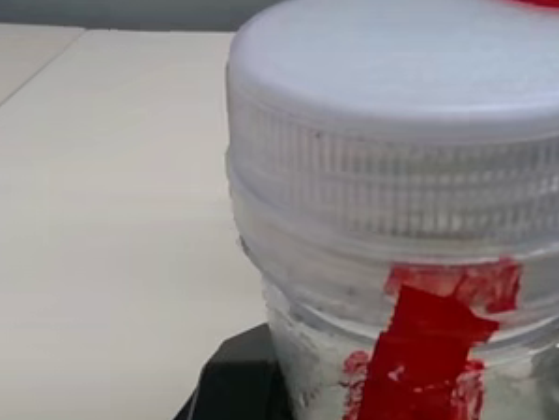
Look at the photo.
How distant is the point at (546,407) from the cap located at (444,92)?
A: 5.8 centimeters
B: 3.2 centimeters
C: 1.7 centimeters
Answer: B: 3.2 centimeters
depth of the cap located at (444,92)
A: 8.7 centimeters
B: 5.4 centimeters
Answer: B: 5.4 centimeters
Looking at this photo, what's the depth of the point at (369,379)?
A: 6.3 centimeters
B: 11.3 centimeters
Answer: A: 6.3 centimeters
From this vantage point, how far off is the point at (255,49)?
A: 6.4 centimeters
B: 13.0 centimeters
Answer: A: 6.4 centimeters
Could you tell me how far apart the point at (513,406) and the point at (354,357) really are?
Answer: 1.5 centimeters
